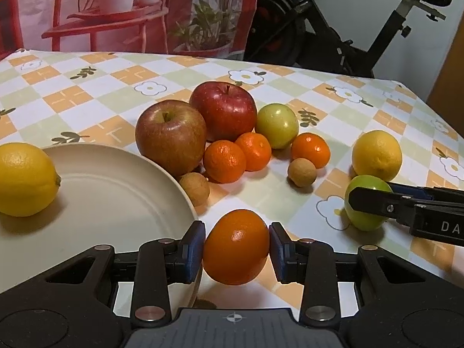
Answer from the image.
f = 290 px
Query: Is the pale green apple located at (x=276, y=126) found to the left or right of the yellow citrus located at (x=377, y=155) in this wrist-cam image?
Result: left
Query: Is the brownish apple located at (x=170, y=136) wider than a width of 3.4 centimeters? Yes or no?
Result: yes
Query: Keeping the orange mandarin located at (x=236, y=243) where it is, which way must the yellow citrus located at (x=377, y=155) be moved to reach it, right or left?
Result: left
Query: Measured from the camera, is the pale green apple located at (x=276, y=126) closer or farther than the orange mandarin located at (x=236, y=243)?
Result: farther
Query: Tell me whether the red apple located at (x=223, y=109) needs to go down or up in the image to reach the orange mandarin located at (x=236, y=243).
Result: down
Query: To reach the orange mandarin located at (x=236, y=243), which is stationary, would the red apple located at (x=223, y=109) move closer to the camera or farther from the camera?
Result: closer
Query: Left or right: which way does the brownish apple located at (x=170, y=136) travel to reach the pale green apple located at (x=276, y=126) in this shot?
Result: right
